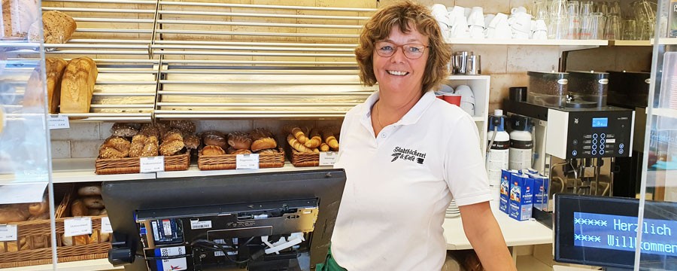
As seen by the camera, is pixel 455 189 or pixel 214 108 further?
pixel 214 108

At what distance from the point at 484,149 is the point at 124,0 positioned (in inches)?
78.0

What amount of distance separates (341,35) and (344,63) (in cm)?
15

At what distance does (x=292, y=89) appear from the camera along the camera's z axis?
2.86 meters

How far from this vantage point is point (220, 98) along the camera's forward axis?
2799 millimetres

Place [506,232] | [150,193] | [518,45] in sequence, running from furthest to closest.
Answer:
[518,45]
[506,232]
[150,193]

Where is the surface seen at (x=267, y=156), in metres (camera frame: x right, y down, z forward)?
(-0.35, 0.10, 2.71)

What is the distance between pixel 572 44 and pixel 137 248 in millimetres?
2637

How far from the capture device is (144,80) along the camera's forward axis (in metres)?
2.79

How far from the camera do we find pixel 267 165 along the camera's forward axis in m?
2.73

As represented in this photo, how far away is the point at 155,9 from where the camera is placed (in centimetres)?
289

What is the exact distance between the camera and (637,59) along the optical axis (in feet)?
11.9

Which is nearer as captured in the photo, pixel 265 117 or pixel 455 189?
pixel 455 189

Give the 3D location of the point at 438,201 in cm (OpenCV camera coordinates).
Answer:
(29, 19, 161)

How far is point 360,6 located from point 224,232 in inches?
91.5

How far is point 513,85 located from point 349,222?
2035 mm

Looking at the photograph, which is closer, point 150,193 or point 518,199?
point 150,193

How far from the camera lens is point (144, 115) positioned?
8.34 feet

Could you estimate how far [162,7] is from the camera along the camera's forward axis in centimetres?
289

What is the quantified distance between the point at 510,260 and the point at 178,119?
1.77 meters

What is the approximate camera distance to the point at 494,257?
1503mm

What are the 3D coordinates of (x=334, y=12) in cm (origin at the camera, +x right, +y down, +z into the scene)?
(-2, -69, 311)

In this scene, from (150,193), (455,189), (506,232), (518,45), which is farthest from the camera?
(518,45)
